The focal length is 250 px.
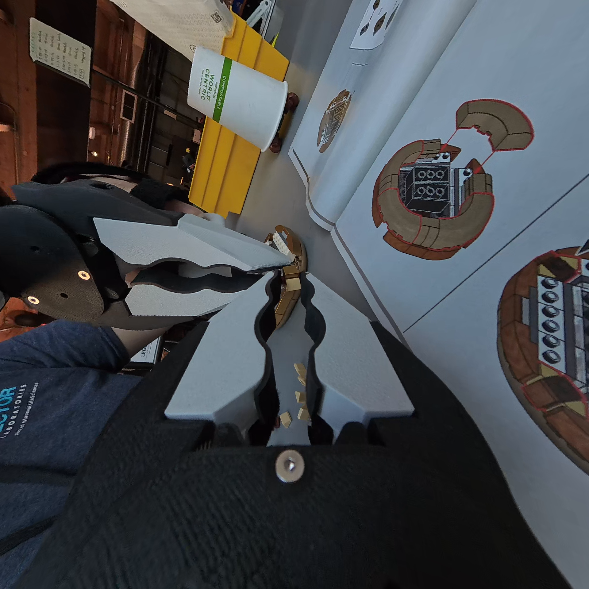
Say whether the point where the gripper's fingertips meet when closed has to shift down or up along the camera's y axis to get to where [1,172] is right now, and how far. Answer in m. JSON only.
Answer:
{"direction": "up", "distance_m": 1.814}

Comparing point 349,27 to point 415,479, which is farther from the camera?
point 349,27

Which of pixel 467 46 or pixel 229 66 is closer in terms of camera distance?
pixel 467 46

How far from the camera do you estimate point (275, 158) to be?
365 mm

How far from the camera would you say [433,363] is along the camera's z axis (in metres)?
0.10

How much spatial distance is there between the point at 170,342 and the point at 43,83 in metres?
4.98

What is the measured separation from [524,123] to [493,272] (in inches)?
2.13

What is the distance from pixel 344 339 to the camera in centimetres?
8.7

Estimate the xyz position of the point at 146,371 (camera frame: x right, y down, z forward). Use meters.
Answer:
(-0.435, 0.226, 0.724)

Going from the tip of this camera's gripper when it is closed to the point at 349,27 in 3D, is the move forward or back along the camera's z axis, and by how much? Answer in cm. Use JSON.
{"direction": "forward", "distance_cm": 7.7}

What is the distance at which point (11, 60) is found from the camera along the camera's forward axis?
3.20 m

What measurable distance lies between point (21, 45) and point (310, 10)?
17.307ft

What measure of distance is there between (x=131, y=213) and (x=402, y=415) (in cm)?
14.1

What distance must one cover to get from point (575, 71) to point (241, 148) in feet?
1.50

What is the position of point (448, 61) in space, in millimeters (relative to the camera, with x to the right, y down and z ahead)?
(75, -114, 121)

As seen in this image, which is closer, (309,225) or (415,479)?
(415,479)

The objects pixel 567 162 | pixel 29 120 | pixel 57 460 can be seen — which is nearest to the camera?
pixel 567 162

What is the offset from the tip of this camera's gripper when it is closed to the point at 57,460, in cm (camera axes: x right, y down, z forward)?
(-25.7, 19.4, 11.7)

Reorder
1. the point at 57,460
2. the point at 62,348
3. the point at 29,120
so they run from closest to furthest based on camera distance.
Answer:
the point at 57,460 → the point at 62,348 → the point at 29,120

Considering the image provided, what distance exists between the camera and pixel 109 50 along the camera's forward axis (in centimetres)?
458.4

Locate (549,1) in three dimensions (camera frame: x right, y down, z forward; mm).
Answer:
(90, -104, 87)

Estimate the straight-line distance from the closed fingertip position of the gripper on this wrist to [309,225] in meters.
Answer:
0.09

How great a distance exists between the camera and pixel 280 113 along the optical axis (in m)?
0.32

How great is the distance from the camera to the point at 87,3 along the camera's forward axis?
128.00 inches

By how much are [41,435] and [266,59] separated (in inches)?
23.53

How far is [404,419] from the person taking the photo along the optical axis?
0.06 metres

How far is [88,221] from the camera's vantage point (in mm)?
124
